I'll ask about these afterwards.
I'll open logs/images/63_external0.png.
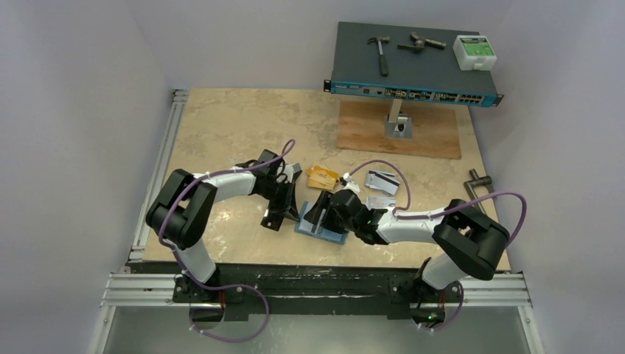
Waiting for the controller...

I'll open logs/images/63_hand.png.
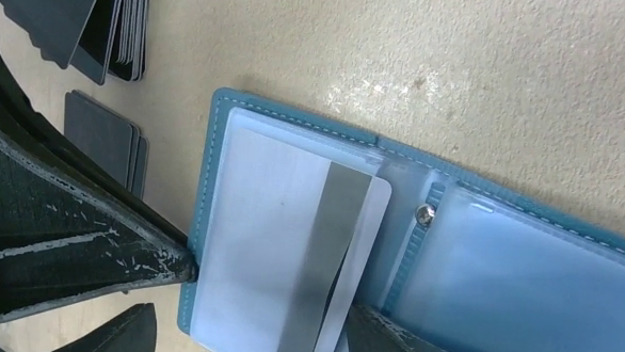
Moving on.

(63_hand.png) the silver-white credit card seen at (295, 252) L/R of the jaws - right
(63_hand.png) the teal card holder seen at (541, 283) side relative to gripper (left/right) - right
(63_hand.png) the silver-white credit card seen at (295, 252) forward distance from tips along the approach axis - 1.6 cm
